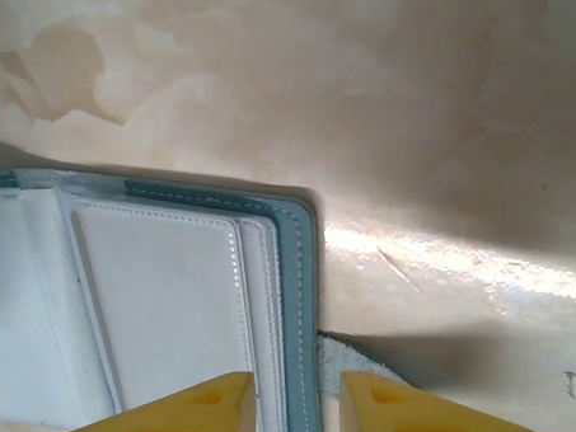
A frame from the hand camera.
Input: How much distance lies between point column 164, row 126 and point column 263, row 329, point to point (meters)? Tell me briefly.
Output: Around 0.06 metres, point to point.
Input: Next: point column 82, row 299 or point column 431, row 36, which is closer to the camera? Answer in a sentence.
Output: Point column 431, row 36 is the nearer one.
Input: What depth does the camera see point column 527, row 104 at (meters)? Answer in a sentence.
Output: It's about 0.10 metres away.
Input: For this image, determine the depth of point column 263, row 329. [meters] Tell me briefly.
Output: Looks like 0.14 metres.
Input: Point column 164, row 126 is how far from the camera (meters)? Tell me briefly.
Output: Close to 0.13 metres.
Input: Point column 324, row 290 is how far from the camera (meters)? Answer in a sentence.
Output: Point column 324, row 290 sits about 0.14 metres away.
